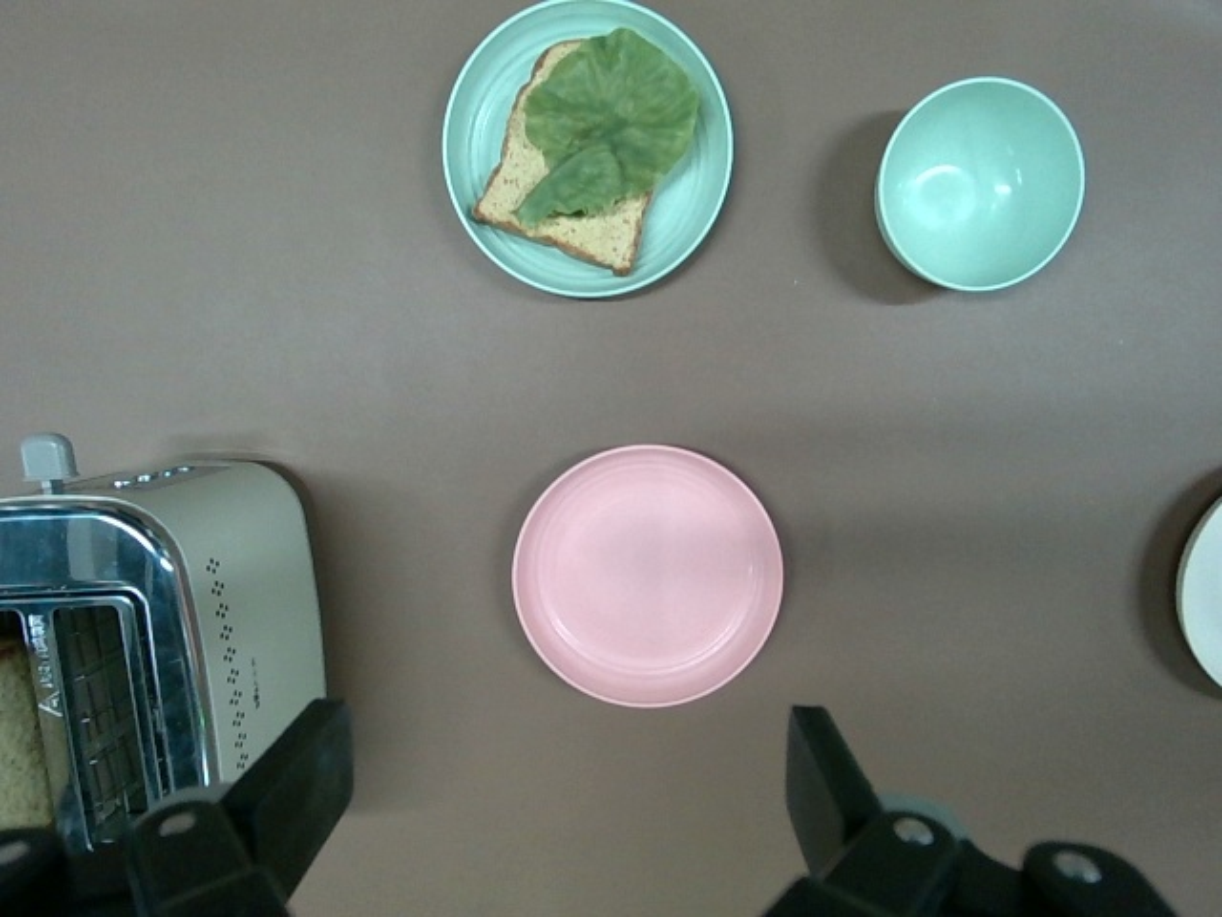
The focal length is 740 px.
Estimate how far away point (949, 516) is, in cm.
55.8
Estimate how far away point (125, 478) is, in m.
0.454
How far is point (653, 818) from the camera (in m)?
0.590
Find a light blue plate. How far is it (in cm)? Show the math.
Pixel: (690, 199)
Edges: (443, 149), (732, 149)
Size in the image = 732 - 443 = 289 px
Actual size ~ 19.6 cm
Distance from the camera = focal length * actual size / size in the image = 740 * 19.6 / 289 = 50.2 cm
